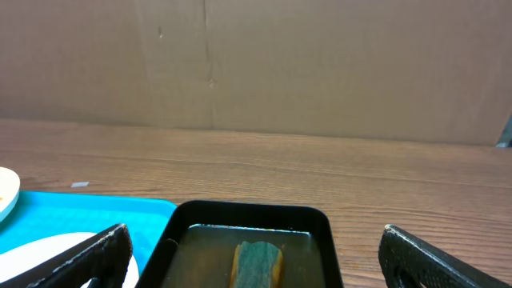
With pixel x increasing to the right, is the white plate at (20, 259)'s x-coordinate minus the image centre's x negative or positive?
Answer:
negative
Were the white plate at (20, 259) exchanged with an item placed at the very middle of the picture, in which direction, right or left, would the white plate at (20, 259) be carried?
Answer:
right
